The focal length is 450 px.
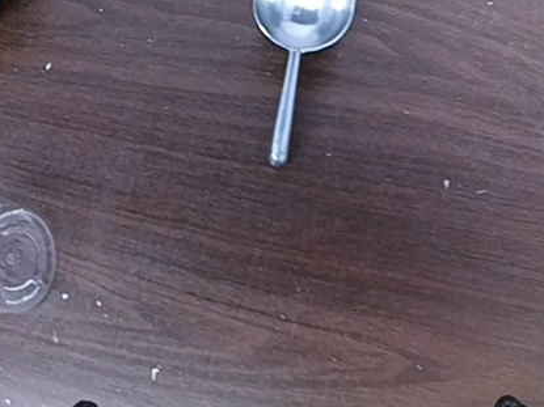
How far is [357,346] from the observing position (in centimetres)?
22.7

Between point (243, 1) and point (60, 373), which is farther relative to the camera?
point (243, 1)

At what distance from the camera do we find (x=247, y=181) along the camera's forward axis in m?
0.25

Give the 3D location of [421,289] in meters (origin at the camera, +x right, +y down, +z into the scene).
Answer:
(0.082, 0.048, 0.233)

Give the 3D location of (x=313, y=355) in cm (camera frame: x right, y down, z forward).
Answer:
(2.2, 8.0, 22.6)

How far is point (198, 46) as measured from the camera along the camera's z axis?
266mm

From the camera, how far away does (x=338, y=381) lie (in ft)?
0.73

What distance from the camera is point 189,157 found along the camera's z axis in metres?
0.25

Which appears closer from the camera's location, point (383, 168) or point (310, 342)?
point (310, 342)

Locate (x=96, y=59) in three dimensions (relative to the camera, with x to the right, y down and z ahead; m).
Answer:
(-0.115, -0.093, 0.265)

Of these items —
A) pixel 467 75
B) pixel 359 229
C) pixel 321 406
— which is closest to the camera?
pixel 321 406

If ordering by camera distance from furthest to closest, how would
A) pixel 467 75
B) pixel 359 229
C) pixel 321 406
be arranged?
1. pixel 467 75
2. pixel 359 229
3. pixel 321 406

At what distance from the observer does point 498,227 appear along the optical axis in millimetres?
241

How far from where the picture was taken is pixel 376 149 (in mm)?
251

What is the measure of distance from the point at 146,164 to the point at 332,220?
0.362 ft

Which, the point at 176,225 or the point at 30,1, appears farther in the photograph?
the point at 30,1

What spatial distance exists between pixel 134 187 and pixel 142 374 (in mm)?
104

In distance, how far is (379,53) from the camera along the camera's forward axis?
0.873 feet

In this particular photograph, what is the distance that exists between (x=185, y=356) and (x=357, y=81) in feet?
0.62

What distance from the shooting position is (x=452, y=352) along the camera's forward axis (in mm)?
225

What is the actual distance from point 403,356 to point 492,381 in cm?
5.9

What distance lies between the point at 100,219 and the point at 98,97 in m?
0.08
